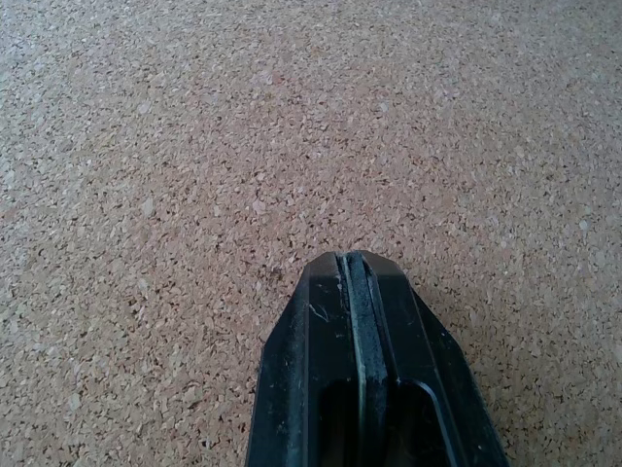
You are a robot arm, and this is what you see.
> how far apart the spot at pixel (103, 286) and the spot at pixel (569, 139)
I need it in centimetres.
~15.4cm
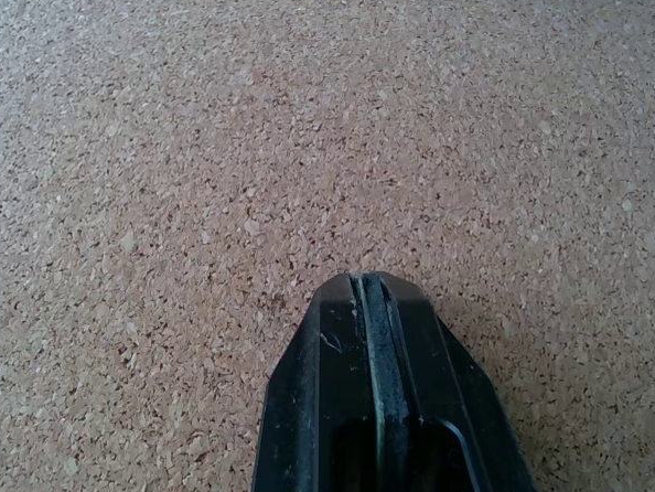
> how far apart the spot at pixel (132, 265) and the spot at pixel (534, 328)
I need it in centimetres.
~10.0cm
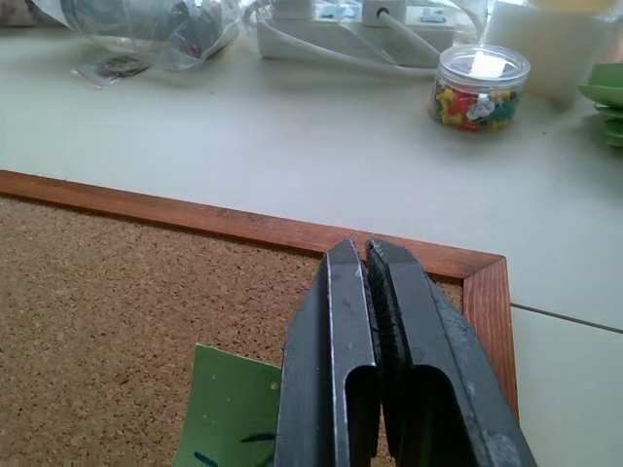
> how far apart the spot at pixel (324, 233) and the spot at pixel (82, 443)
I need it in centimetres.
~12.4cm
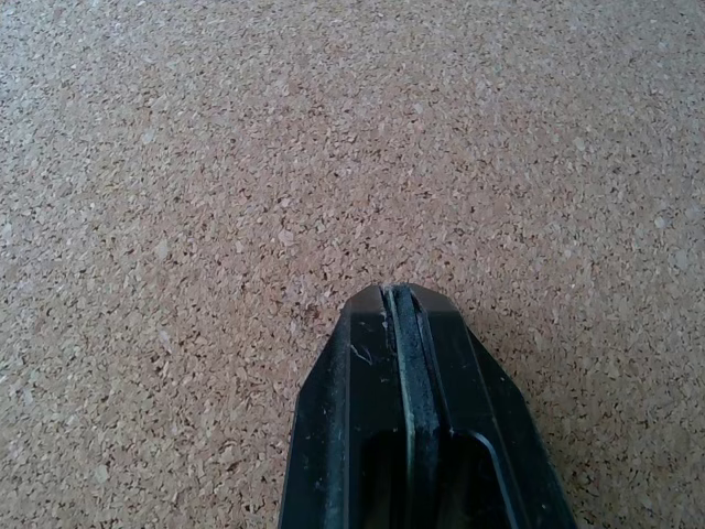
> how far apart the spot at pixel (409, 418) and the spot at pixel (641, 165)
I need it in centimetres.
~10.7cm
